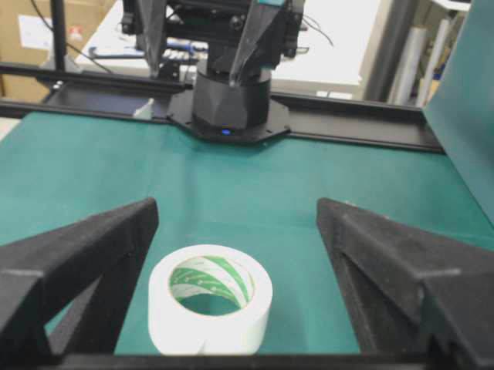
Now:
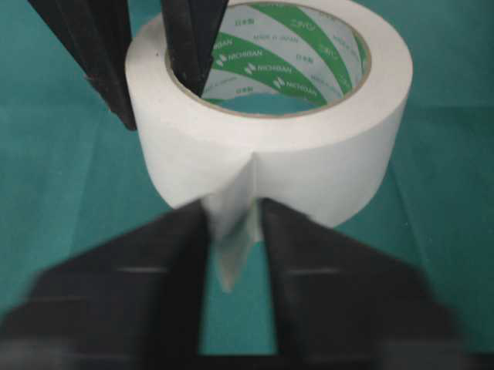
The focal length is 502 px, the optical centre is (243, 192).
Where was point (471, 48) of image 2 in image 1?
[418, 201]
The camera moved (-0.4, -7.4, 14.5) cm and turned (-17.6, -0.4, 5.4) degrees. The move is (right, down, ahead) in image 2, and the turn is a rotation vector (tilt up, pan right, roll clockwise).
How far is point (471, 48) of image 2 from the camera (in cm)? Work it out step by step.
In image 1: (418, 201)
Lens distortion: small
Without the rotation = (418, 201) rotated by (17.6, 0.4, -5.4) degrees = (423, 25)
Parallax in x = 423 - 471 = -48 px
Pixels from centre = 423 - 243 = 180 px
Depth = (focal length * move right - pixels from centre * move ahead) / parallax = (502 * (-0.4) - 180 * 14.5) / (-48) = (-200.8 - 2610) / (-48) = -2810.8 / (-48) = 58.6 cm
